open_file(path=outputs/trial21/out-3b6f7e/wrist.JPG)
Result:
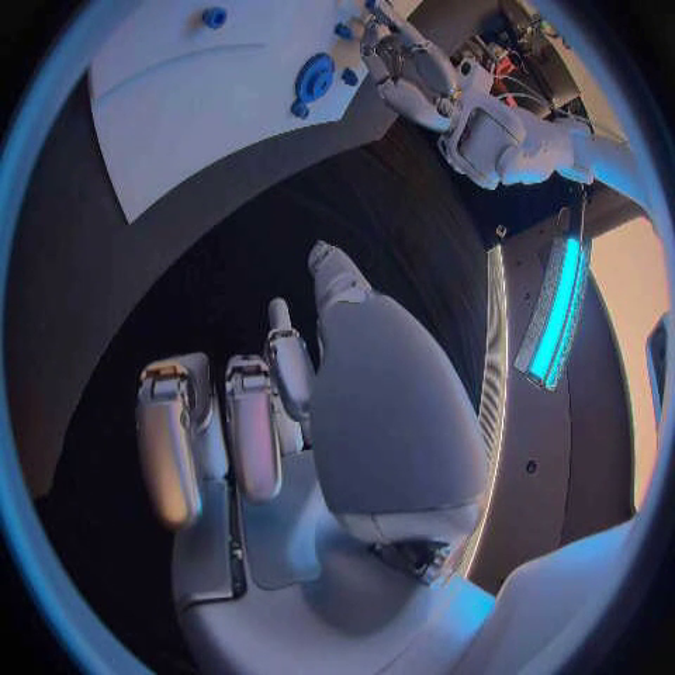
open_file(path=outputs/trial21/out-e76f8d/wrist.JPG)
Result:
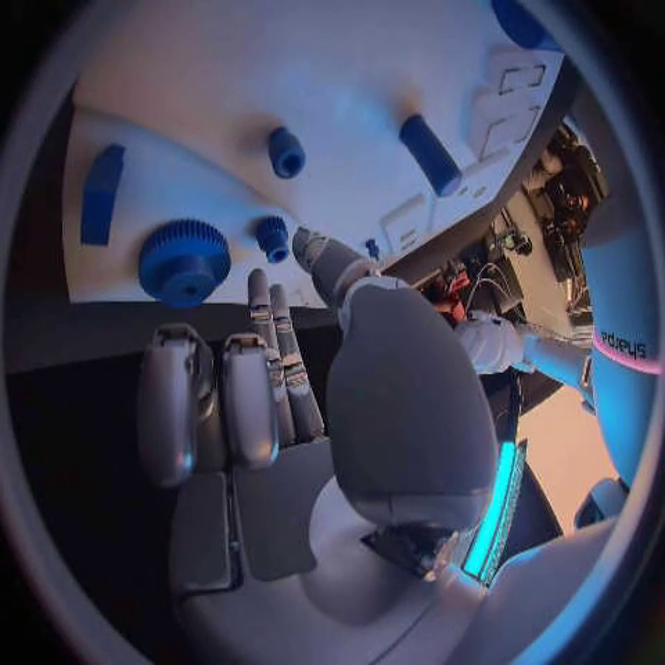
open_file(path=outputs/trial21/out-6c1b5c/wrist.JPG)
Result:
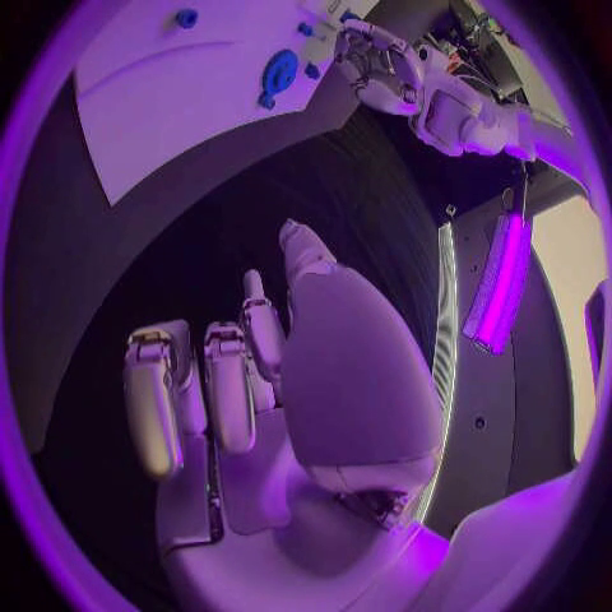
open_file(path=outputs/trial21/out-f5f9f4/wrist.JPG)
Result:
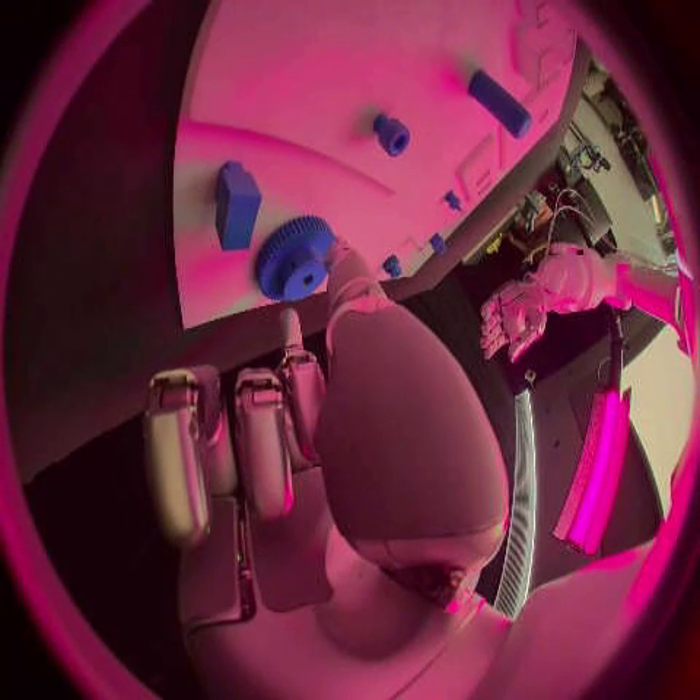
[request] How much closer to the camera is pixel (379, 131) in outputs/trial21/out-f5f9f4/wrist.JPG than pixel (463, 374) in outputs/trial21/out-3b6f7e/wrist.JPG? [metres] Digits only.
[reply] 1.110
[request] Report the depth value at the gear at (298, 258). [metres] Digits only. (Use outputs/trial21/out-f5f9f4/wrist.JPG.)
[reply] 0.118
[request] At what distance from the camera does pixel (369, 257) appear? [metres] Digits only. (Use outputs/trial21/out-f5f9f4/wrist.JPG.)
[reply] 0.211
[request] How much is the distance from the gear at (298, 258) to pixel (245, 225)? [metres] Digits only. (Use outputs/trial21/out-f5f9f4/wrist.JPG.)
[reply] 0.055
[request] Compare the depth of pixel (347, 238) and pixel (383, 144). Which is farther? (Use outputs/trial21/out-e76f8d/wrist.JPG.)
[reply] pixel (347, 238)
